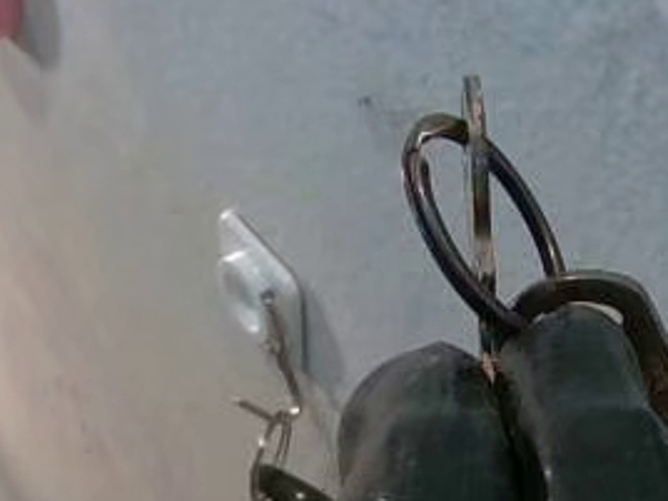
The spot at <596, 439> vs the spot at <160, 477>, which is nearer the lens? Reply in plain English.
For the spot at <596, 439> versus the spot at <160, 477>, closer to the camera is the spot at <596, 439>.
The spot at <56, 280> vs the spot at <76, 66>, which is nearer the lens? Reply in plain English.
For the spot at <56, 280> versus the spot at <76, 66>, closer to the camera is the spot at <76, 66>.
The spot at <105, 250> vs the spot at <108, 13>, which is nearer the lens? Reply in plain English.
For the spot at <105, 250> versus the spot at <108, 13>, closer to the camera is the spot at <108, 13>.
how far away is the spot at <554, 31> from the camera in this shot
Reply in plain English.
The range from the camera to the spot at <554, 31> is 6.6in.
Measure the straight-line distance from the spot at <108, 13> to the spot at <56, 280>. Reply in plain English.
distance from the spot at <108, 13> to the spot at <56, 280> is roughly 12.8in
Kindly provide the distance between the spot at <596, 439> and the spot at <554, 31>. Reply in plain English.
Taking depth into account, the spot at <596, 439> and the spot at <554, 31> are 4.4in apart.
